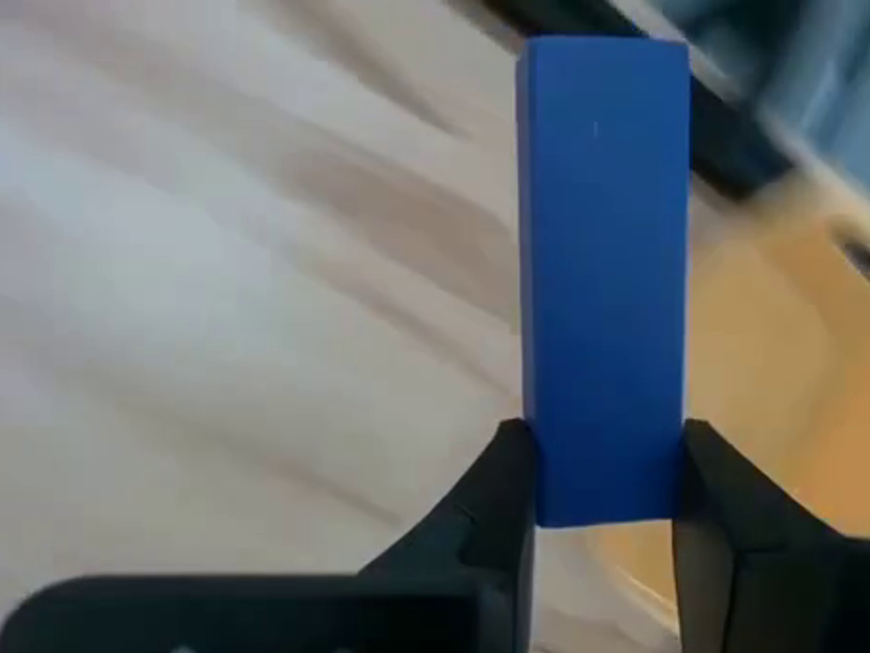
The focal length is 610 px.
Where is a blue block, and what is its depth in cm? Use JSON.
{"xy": [600, 84], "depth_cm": 8.7}
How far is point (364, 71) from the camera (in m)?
0.211
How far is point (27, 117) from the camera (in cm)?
17.9
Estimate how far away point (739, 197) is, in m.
0.256
